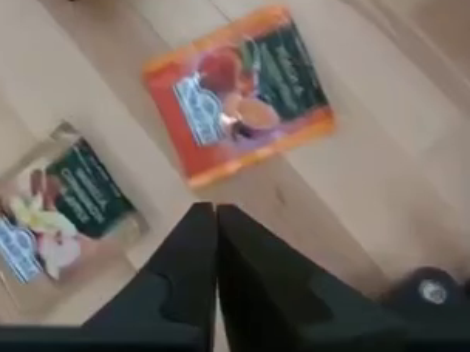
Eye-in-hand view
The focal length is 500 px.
Q: Does the red-orange tea sachet @ 237,93 fit in 7 inches of space side to side?
A: Yep.
Q: How far off is the red-orange tea sachet @ 237,93 from whoever took this picture? Measure in inches. Reply in plain English.
A: The red-orange tea sachet @ 237,93 appears at a camera distance of 9.4 inches.
